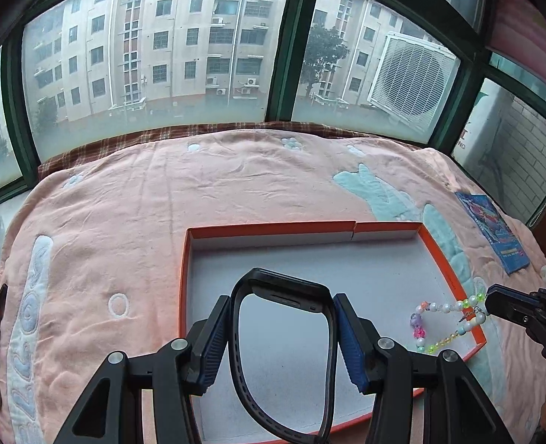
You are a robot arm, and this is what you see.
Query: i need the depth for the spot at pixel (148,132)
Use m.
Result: About 0.391 meters from the camera.
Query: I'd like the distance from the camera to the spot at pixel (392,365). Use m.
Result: 0.059 meters or so.
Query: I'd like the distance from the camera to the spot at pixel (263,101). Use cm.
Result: Roughly 44.6 centimeters.
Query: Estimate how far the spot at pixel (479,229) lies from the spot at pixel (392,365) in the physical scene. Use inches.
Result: My estimate is 19.6 inches.
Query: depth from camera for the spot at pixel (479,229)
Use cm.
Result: The depth is 34.5 centimeters.
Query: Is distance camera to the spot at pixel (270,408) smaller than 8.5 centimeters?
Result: no
